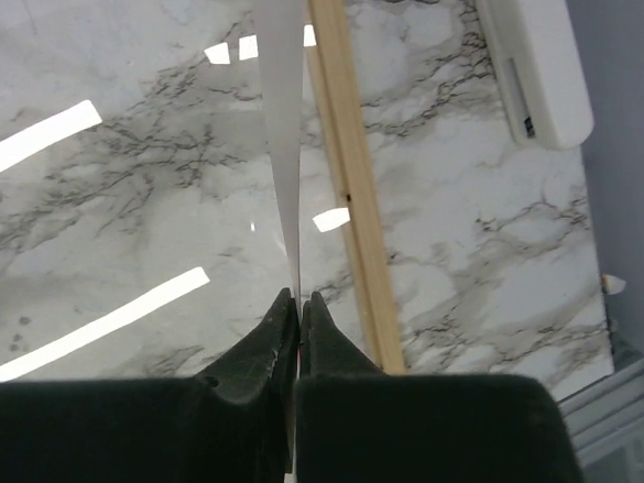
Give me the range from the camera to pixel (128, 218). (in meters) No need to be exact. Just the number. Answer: 0.24
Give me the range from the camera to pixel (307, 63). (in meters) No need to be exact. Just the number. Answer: 0.24
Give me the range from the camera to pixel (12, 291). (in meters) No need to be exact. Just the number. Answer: 0.24
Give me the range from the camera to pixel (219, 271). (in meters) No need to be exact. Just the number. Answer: 0.27
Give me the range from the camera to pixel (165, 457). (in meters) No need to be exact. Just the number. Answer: 0.03
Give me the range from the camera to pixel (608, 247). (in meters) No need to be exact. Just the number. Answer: 0.36
